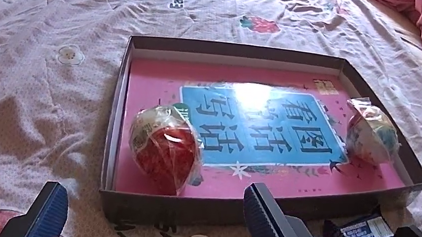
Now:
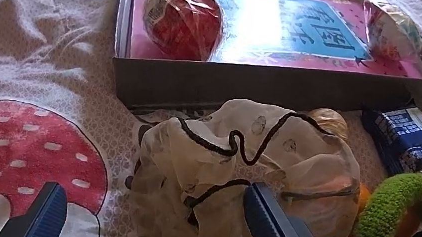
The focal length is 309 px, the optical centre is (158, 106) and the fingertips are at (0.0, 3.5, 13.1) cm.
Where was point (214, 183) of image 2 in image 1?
out of view
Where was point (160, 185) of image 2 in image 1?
out of view
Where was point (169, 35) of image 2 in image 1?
[149, 166]
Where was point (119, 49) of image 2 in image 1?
[105, 178]
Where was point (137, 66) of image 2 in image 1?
[120, 196]
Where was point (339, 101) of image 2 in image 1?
[304, 215]
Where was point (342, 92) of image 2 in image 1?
[307, 209]
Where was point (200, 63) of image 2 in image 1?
[172, 197]
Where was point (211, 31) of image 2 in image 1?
[186, 163]
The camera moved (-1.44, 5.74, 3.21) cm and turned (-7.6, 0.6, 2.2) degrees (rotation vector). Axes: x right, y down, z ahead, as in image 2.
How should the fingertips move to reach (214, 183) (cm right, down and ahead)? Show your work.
Match in image 1: out of view, so can't triangulate
Estimated depth: about 11.7 cm
Right of the camera = (x - centre x) * depth / focal length = (214 - 158) * 11.7 / 309 = 2.1 cm
Down from the camera = (y - centre y) * depth / focal length = (183 - 106) * 11.7 / 309 = 2.9 cm
Offset = (right, down, depth) - fingertips = (2.1, 2.9, 11.7) - (0.0, 3.5, 13.1) = (2.1, -0.6, -1.4) cm
Would closing now pinch that exact spot? maybe
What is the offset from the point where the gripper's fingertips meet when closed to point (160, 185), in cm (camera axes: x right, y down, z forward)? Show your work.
Match in image 1: out of view, so can't triangulate
Estimated depth: about 13.7 cm
Right of the camera = (x - centre x) * depth / focal length = (160 - 158) * 13.7 / 309 = 0.1 cm
Down from the camera = (y - centre y) * depth / focal length = (185 - 106) * 13.7 / 309 = 3.5 cm
Offset = (right, down, depth) - fingertips = (0.1, 3.5, 13.7) - (0.0, 3.5, 13.1) = (0.1, 0.0, 0.6) cm
Would closing now pinch that exact spot? maybe
